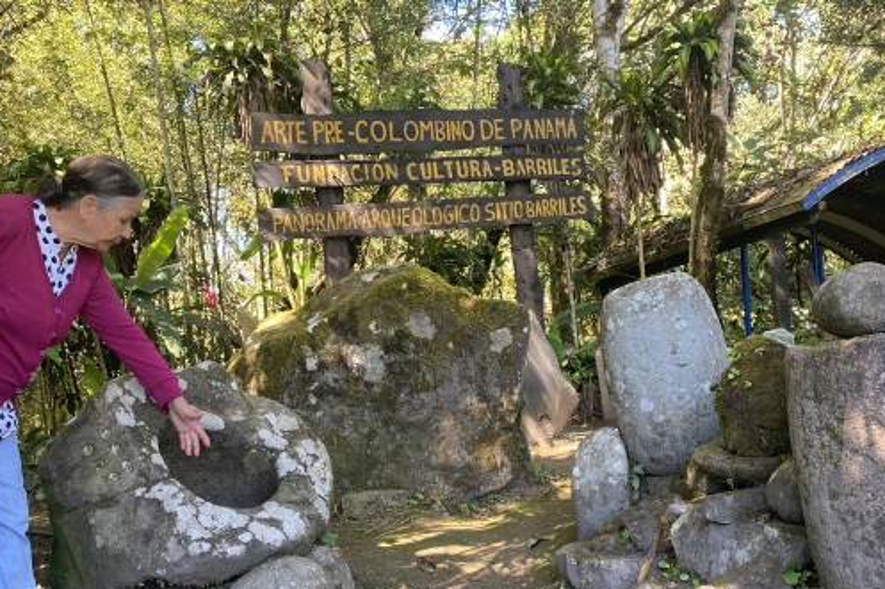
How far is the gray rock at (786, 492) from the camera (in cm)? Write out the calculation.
Opposite edges: (785, 460), (797, 524)
Actual size ≈ 26.9 cm
Apparent size = √((797 − 785)² + (524 − 460)²) = 65 px
Focal length ≈ 950 px
Depth = focal length × actual size / apparent size = 950 × 26.9 / 65 = 393.2 cm
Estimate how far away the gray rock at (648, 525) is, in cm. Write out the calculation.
Opposite edges: (677, 495), (633, 545)
Actual size ≈ 30.9 cm
Apparent size = √((677 − 633)² + (545 − 495)²) = 67 px
Depth = focal length × actual size / apparent size = 950 × 30.9 / 67 = 438.1 cm
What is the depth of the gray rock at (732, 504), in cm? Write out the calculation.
Opposite edges: (696, 509), (765, 497)
Actual size ≈ 30.6 cm
Apparent size = √((765 − 696)² + (509 − 497)²) = 70 px
Depth = focal length × actual size / apparent size = 950 × 30.6 / 70 = 415.3 cm
